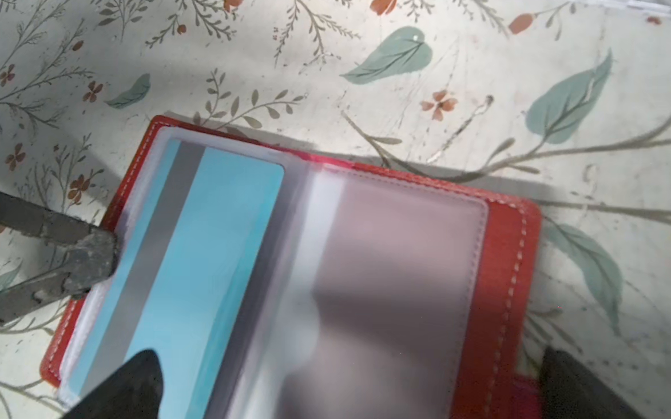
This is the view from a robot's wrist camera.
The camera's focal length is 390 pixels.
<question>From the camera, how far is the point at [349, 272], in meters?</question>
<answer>0.119 m</answer>
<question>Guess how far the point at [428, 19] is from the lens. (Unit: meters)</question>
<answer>0.134 m</answer>
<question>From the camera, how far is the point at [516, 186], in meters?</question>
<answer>0.113 m</answer>
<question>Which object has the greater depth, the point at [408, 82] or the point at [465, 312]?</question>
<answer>The point at [408, 82]</answer>
